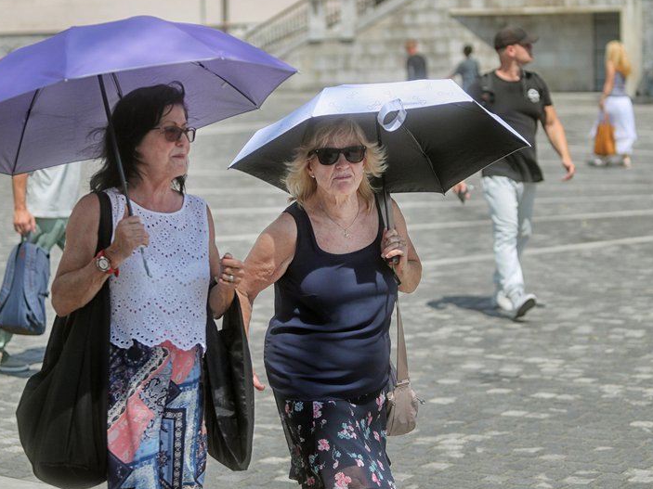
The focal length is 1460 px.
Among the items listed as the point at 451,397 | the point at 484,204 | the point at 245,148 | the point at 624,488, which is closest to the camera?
the point at 245,148

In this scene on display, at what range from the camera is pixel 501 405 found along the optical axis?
761 cm

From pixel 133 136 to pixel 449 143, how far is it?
134 centimetres

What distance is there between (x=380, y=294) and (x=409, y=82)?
77 centimetres

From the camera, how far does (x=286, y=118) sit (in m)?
4.77

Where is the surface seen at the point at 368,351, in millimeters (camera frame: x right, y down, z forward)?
(132, 339, 4628)

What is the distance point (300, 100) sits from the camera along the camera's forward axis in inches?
1493

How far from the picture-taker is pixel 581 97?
39428 millimetres

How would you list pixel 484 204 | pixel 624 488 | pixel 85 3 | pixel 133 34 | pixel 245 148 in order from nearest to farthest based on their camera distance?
1. pixel 133 34
2. pixel 245 148
3. pixel 624 488
4. pixel 484 204
5. pixel 85 3

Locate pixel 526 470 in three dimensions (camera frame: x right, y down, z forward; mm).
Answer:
(859, 975, 6301)

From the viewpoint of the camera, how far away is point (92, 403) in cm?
412

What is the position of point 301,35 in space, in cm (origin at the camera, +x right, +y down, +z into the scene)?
(-75, -623, 4340)

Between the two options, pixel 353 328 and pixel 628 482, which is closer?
pixel 353 328

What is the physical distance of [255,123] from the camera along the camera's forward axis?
29.6m

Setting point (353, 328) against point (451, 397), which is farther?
point (451, 397)

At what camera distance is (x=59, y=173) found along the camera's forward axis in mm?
8653

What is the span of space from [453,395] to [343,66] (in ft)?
117

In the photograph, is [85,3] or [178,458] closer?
[178,458]

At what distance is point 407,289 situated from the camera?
192 inches

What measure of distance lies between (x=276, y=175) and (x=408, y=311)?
559cm

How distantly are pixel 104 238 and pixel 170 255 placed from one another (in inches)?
8.0

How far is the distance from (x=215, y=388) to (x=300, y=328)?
1.37 feet

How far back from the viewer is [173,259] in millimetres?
4290
